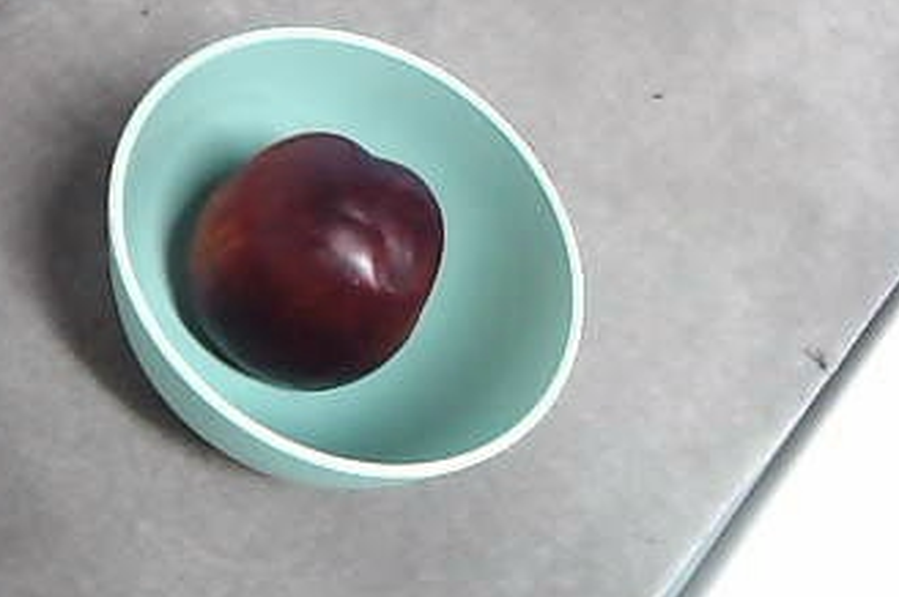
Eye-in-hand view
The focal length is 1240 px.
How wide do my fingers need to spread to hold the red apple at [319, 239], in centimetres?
~5.7 cm.
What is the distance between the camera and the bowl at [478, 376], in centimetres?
~32.5 cm.
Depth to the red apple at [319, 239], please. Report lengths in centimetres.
~28.7 cm.
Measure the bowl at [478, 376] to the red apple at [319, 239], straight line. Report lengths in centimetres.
~6.3 cm.
